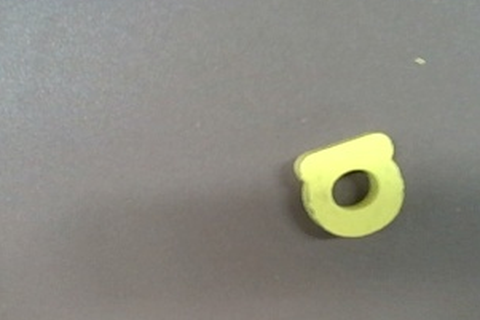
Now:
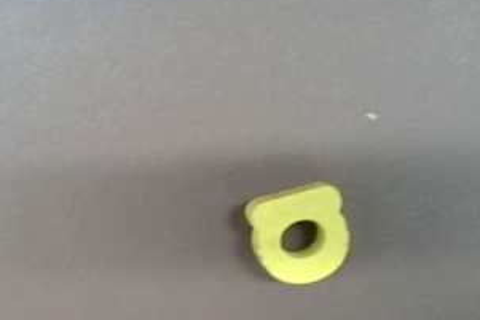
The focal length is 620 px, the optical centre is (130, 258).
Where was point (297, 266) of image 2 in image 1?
[351, 218]
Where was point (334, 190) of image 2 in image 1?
[384, 136]
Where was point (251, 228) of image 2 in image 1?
[301, 182]
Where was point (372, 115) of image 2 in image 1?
[420, 60]
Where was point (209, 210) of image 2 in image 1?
[257, 168]
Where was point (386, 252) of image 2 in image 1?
[445, 202]
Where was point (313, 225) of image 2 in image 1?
[365, 175]
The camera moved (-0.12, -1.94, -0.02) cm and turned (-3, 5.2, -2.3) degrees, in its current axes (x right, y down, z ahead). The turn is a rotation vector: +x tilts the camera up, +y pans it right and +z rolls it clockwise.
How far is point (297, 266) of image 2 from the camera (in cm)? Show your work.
In image 1: (351, 218)
Lens distortion: small
With the camera's turn undone = (351, 218) rotated by (3, -5.2, 2.3) degrees = (292, 194)
Disparity in y = 194 - 266 = -72 px
Pixels from centre = 194 - 258 = -64 px
Depth = (focal length * move down - pixels from centre * move ahead) / disparity = (620 * (-1.94) - (-64) * (-0.02)) / (-72) = (-1202.8 - 1.28) / (-72) = -1204.08 / (-72) = 16.7 cm
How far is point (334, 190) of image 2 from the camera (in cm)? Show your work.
In image 1: (384, 136)
Lens distortion: small
With the camera's turn undone = (384, 136) rotated by (3, -5.2, 2.3) degrees = (328, 115)
Disparity in y = 115 - 190 = -75 px
Pixels from centre = 115 - 258 = -143 px
Depth = (focal length * move down - pixels from centre * move ahead) / disparity = (620 * (-1.94) - (-143) * (-0.02)) / (-75) = (-1202.8 - 2.86) / (-75) = -1205.66 / (-75) = 16.1 cm
